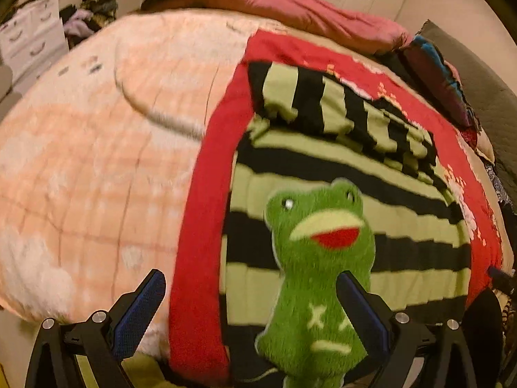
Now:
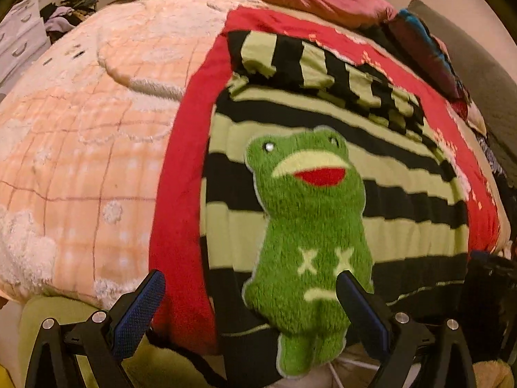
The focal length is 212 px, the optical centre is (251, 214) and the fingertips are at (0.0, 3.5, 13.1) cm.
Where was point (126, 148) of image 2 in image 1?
[146, 191]
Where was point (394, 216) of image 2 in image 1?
[400, 268]
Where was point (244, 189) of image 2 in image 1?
[262, 246]
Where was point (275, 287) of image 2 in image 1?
[285, 339]
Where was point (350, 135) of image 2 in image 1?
[365, 185]
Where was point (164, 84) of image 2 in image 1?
[183, 120]
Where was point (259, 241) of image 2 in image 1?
[274, 298]
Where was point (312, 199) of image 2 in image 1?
[326, 260]
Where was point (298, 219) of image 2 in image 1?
[311, 278]
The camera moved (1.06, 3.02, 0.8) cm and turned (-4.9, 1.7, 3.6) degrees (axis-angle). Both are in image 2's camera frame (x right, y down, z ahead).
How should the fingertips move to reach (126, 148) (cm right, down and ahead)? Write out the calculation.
In image 1: (146, 191)
Lens distortion: too large to triangulate
Estimated depth ≈ 16.1 cm
Right of the camera ≈ -11.3 cm
Down from the camera ≈ -5.9 cm
Offset = (right, down, depth) − fingertips = (-11.3, -5.9, 16.1) − (0.0, 3.5, 13.1) = (-11.3, -9.4, 3.0) cm
Between the fingers? no
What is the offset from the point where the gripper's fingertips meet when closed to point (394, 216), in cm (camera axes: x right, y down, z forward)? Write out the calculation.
In image 1: (400, 268)
Lens distortion: too large to triangulate
Estimated depth ≈ 18.3 cm
Right of the camera ≈ 14.8 cm
Down from the camera ≈ 0.3 cm
Offset = (right, down, depth) − fingertips = (14.8, 0.3, 18.3) − (0.0, 3.5, 13.1) = (14.8, -3.2, 5.2) cm
Between the fingers? no
